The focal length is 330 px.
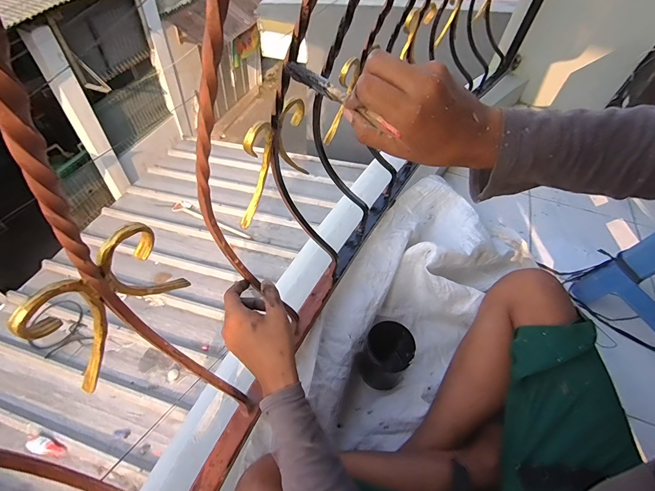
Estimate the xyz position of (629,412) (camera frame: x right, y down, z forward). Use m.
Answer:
(0.599, 0.332, 0.663)

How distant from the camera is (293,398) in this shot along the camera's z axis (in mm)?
358

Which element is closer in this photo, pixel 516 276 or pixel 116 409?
pixel 516 276

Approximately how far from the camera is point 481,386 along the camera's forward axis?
0.570 m

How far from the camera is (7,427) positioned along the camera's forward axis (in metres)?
1.545

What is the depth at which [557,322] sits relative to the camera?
1.781 ft

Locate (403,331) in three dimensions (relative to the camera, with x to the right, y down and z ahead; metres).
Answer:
(0.138, 0.158, 0.608)

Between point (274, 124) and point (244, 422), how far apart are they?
0.401 m

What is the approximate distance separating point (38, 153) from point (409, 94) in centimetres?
23.2

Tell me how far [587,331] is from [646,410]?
0.348 meters

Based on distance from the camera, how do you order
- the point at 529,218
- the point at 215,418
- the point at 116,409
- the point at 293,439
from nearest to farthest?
1. the point at 293,439
2. the point at 215,418
3. the point at 529,218
4. the point at 116,409

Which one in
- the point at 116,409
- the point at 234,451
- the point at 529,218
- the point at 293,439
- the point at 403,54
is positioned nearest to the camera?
the point at 293,439

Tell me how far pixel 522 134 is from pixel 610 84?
1.365 m

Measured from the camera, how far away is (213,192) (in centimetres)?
246.9

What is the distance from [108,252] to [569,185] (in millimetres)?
438

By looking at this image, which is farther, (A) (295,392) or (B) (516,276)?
(B) (516,276)

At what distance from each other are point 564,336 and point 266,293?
450 millimetres

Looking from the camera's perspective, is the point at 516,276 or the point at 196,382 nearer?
the point at 516,276

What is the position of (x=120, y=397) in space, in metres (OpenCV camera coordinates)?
(-0.978, 0.717, 1.568)

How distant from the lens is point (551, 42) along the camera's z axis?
1210 mm

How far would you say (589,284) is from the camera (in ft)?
2.571

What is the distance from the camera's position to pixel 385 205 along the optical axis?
29.99 inches

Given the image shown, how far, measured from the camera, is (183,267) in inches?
81.00
